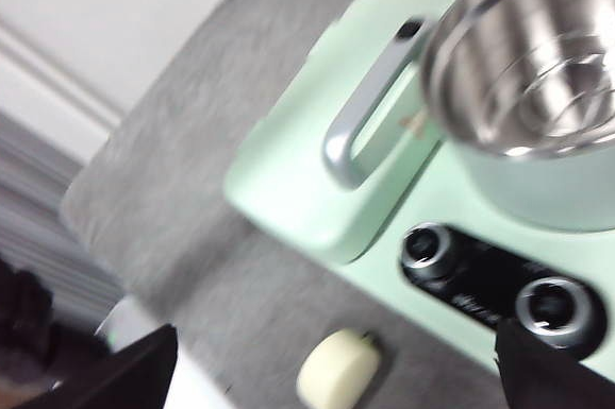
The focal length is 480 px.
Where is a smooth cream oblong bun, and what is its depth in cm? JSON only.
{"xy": [335, 374], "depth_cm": 33.7}
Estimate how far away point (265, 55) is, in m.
0.680
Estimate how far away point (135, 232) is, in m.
0.631
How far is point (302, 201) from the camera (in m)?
0.367
